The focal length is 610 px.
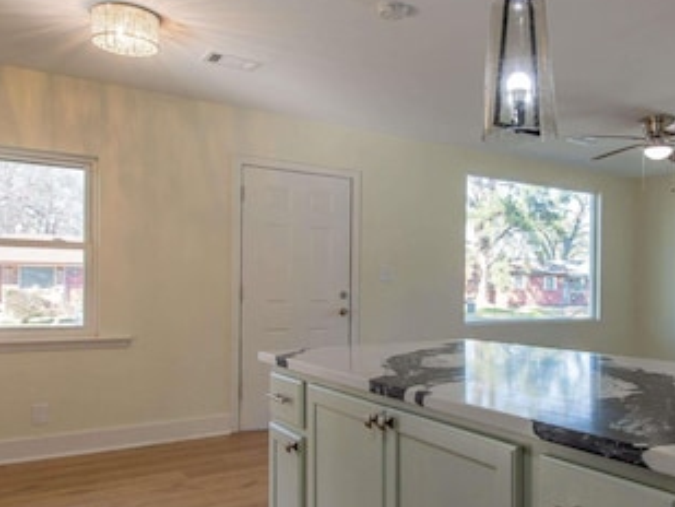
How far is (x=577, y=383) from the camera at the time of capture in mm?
1272

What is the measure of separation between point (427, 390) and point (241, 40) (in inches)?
103

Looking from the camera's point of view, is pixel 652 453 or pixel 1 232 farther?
pixel 1 232

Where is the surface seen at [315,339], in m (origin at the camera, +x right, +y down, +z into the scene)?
(-0.14, 0.69, 4.81)

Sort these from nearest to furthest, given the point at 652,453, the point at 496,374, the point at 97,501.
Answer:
the point at 652,453
the point at 496,374
the point at 97,501

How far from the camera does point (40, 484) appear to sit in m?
3.50

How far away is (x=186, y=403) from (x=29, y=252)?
134 centimetres

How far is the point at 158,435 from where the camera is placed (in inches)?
168

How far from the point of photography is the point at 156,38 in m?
3.15

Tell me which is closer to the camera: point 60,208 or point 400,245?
point 60,208

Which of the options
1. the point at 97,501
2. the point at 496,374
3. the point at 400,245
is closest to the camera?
the point at 496,374

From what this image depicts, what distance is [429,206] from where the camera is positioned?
17.4ft

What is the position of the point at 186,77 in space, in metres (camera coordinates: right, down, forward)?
(-0.87, -1.06, 4.03)

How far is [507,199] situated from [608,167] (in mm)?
1169

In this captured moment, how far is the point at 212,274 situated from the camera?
4508mm

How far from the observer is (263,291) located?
4.64 m

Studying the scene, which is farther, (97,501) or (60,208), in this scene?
(60,208)

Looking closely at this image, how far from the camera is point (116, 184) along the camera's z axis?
4.26 metres

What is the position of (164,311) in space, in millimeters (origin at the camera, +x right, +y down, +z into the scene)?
(-1115, 407, 4359)

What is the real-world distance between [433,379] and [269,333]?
11.0 feet

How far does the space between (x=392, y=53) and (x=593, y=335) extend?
4.14 metres

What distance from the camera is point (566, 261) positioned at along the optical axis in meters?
6.08

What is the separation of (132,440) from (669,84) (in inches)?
162
